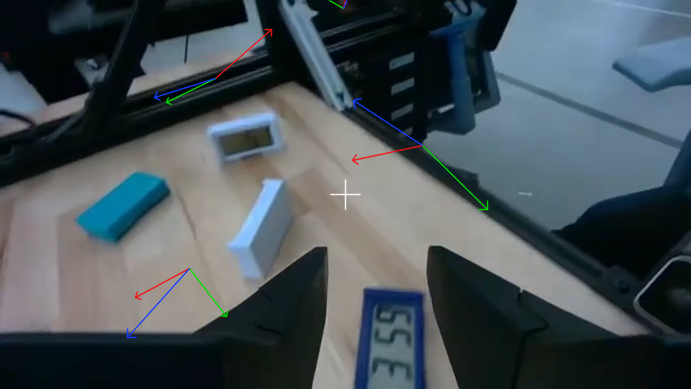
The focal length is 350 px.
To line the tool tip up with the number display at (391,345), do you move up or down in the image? down
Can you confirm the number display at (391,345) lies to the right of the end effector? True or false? True
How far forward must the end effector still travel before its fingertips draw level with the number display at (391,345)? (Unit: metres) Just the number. 0.045
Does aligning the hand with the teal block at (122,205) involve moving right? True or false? False
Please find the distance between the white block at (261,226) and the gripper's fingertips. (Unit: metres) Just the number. 0.127
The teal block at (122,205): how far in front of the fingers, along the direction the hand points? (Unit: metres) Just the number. 0.156
